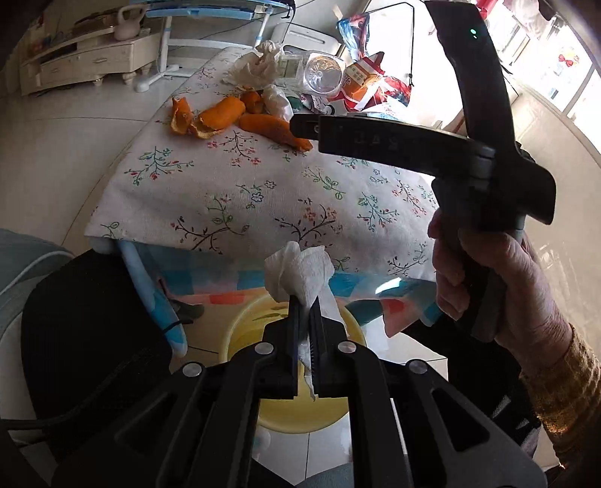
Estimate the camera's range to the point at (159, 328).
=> approx. 199 mm
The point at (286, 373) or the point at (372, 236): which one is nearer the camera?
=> the point at (286, 373)
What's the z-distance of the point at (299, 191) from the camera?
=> approx. 189 mm
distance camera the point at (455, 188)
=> approx. 85 mm
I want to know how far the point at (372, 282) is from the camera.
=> approx. 309 mm
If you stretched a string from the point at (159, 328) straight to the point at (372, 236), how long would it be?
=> approx. 232 mm
